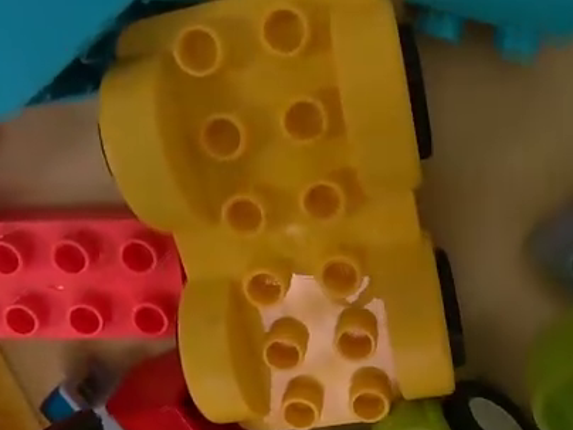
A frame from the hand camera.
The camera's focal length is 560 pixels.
- How far into the scene is the spot at (73, 156), counting from the camera? [m] Just the number.
= 0.144
- How far into the scene is the spot at (376, 400), counting from the camera? [m] Just the number.
= 0.127
- How far into the scene is the spot at (244, 193), counting from the camera? [m] Just the number.
= 0.114
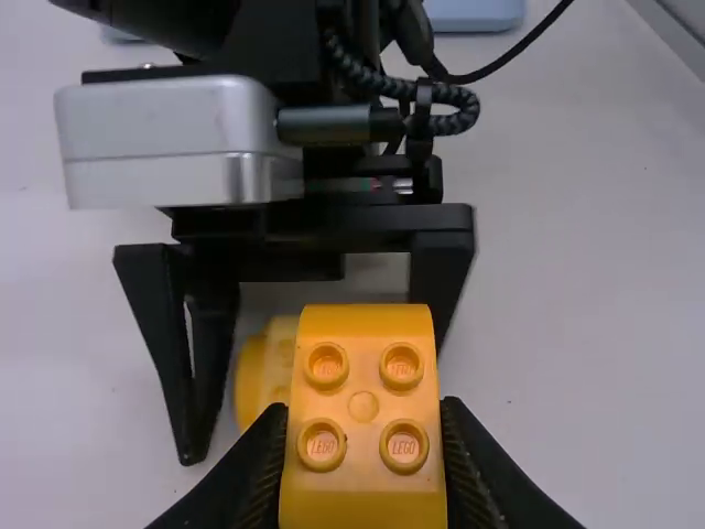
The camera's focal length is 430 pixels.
- How far into the scene is the spot at (458, 259), counting from the camera? [m] Just the number.
= 0.135
- How far into the scene is the spot at (445, 463), counting from the camera? [m] Just the number.
= 0.082
- How far into the scene is the spot at (64, 29), counting from the camera? [m] Just the number.
= 0.396
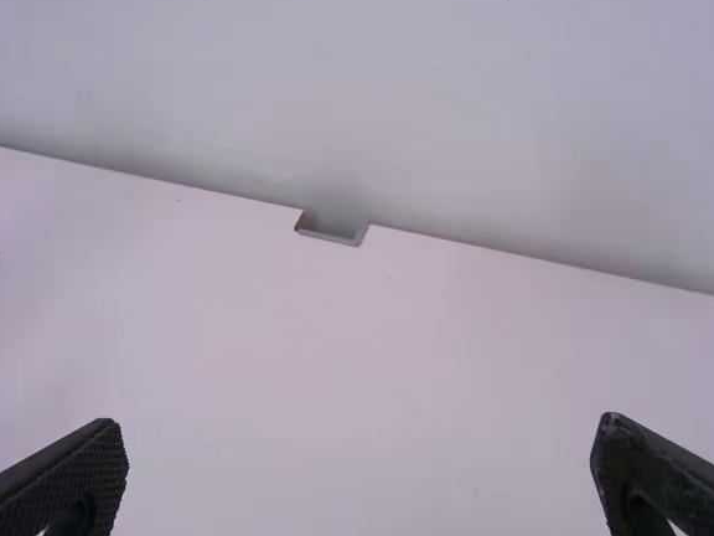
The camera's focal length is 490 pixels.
- How far into the scene is the spot at (113, 112), counting from the camera? [m] Just the number.
= 0.484
- How far into the scene is the spot at (329, 200), counting from the camera? [m] Just the number.
= 0.477
- How far into the scene is the spot at (534, 251), counting from the camera? [m] Just the number.
= 0.438
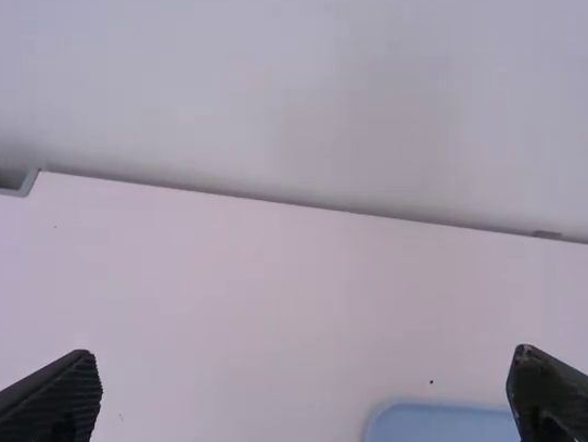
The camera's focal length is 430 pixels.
- How far into the scene is the spot at (195, 323), counting from the camera? [m] Just the number.
= 0.359
- How far into the scene is the spot at (567, 38), counting from the camera? [m] Just the number.
= 0.280
- How far into the scene is the spot at (284, 137), counting from the camera? [m] Just the number.
= 0.379
